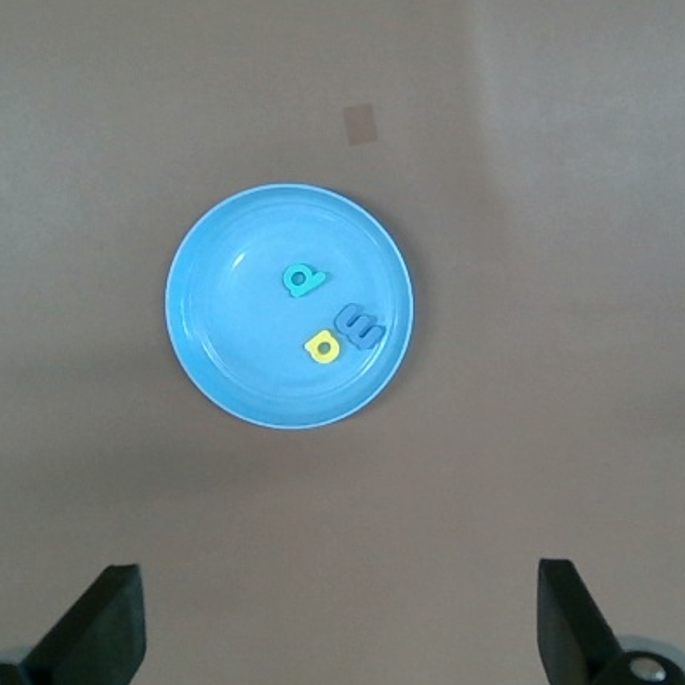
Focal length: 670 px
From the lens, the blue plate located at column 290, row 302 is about 55.5 centimeters away.
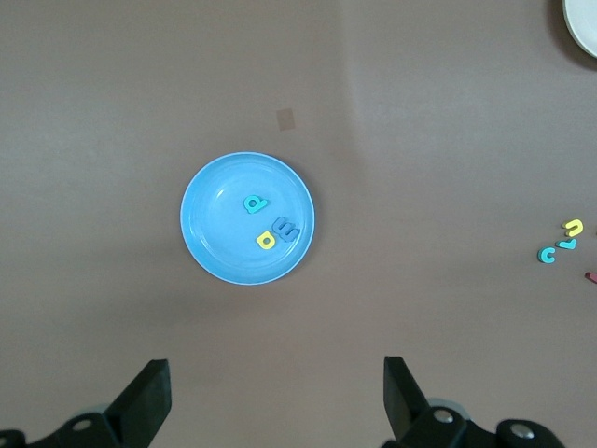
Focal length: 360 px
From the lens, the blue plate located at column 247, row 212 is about 55.3 centimeters away.
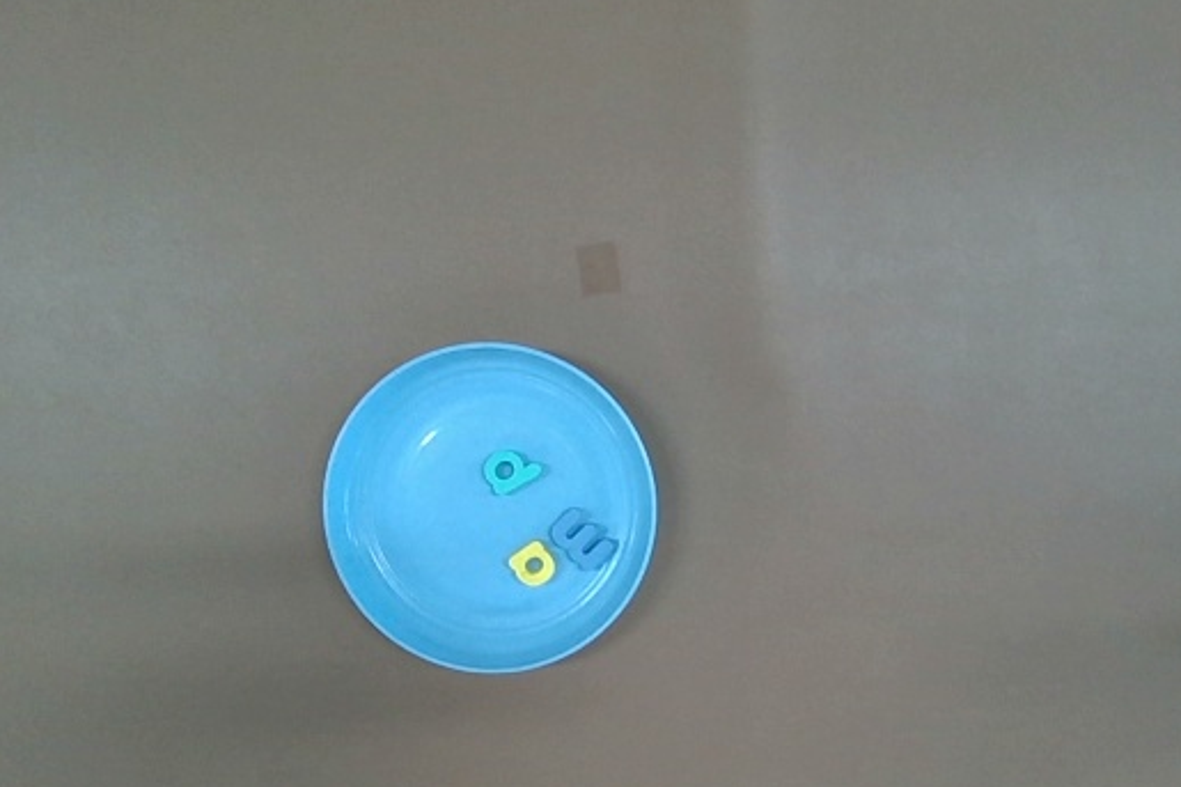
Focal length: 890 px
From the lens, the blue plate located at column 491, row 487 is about 54.7 centimeters away.
